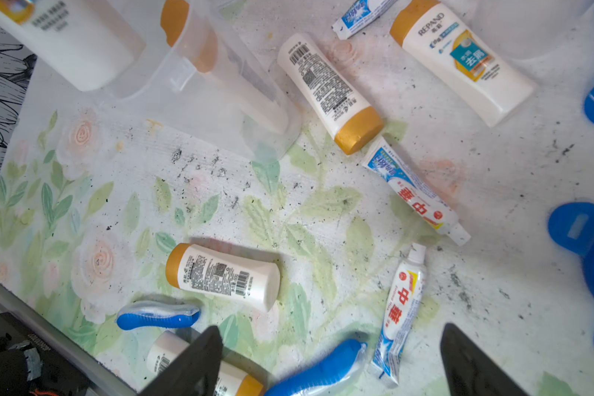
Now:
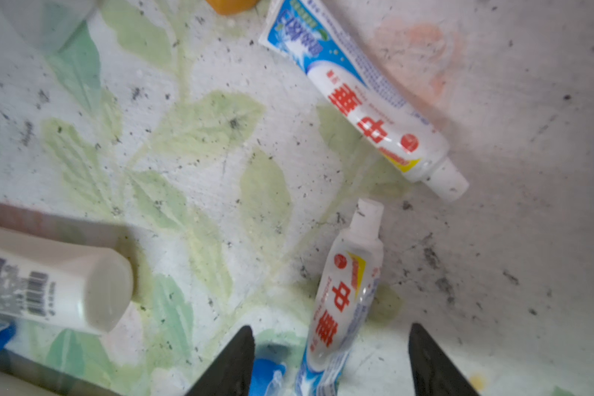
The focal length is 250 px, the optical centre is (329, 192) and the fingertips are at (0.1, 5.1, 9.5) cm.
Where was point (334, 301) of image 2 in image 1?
[399, 298]
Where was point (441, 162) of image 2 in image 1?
[454, 224]
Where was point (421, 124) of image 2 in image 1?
[443, 206]
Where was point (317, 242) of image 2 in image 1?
[388, 267]
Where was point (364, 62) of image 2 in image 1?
[415, 177]
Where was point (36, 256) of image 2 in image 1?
[241, 264]
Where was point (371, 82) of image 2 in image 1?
[418, 186]
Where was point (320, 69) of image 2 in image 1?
[394, 180]
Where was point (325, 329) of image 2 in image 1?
[394, 314]
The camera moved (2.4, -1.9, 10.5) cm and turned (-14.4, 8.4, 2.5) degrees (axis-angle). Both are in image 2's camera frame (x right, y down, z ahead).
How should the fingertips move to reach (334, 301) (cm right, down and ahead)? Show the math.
Same point in image 1: (399, 298)
Lens distortion: small, but non-square pixels can throw off triangulation
Depth by eye ~ 10.6 cm
Right of the camera ~ 0.2 cm
Down from the camera ~ 4.3 cm
From the fingertips = (right, down, depth) - fingertips = (0.2, 4.3, 10.6) - (0.1, 5.1, 9.5) = (0.1, -0.8, 1.1) cm
Between the fingers? maybe
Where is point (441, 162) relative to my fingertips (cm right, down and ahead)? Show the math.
Same point in image 1: (454, 224)
Lens distortion: small
With the camera's turn undone = (454, 224) rotated by (14.4, -8.4, -2.5) degrees = (411, 156)
Disparity in x = 411 - 441 = -30 px
Pixels from centre = 411 - 329 = 82 px
Depth = (focal length * move right - pixels from centre * move ahead) / disparity = (250 * 2.4 - 82 * 10.5) / (-30) = (600 - 861) / (-30) = -261 / (-30) = 8.7 cm
Right of the camera = (x - centre x) * depth / focal length = (441 - 329) * 8.7 / 250 = 3.9 cm
Down from the camera = (y - centre y) * depth / focal length = (162 - 192) * 8.7 / 250 = -1.0 cm
From the fingertips = (right, down, depth) - fingertips = (3.9, -1.0, 8.7) - (0.1, 5.1, 9.5) = (3.8, -6.1, -0.8) cm
Between the fingers? no
